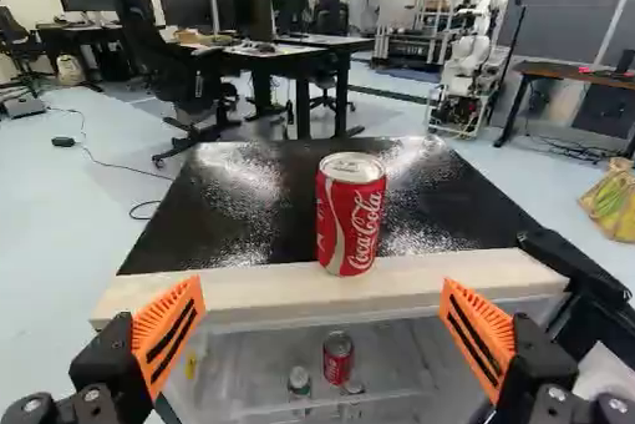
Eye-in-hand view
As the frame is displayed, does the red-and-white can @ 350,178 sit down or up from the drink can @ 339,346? Up.
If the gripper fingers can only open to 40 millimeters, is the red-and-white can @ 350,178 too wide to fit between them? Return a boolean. True
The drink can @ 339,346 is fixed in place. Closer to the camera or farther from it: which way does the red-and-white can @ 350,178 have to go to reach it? Farther.
